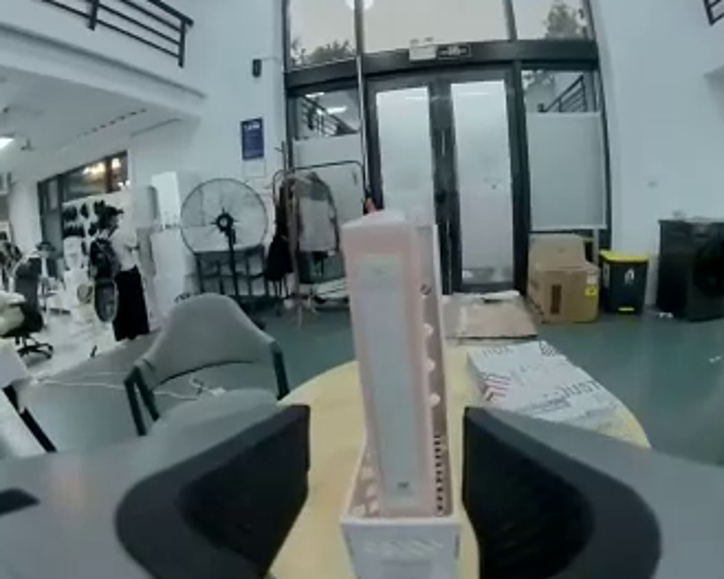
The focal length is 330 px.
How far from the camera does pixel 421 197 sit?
3.229 metres

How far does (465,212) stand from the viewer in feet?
10.283

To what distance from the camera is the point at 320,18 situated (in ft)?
9.975

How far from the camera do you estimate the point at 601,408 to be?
1.251 ft

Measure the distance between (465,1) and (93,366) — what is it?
502.2 cm

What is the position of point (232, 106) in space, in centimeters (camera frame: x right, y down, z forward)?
(-145.9, -195.7, 321.2)

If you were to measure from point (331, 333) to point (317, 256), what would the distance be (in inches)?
43.65

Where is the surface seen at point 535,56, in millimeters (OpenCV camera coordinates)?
(1666, -2250, 2485)

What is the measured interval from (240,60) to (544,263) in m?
3.717

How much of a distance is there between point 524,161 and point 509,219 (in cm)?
58.6

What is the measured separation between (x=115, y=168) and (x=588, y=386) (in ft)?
19.203

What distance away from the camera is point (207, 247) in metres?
3.310

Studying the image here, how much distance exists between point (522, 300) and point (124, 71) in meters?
4.435

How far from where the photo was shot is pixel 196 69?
3.203 metres

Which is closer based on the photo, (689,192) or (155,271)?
(689,192)

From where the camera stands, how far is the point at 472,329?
252.8cm

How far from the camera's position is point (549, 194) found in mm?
2871

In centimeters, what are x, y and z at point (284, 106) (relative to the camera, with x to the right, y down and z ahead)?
(-88.1, -198.4, 329.6)

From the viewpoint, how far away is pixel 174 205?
3.322m

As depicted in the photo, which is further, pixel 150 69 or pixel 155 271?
pixel 155 271
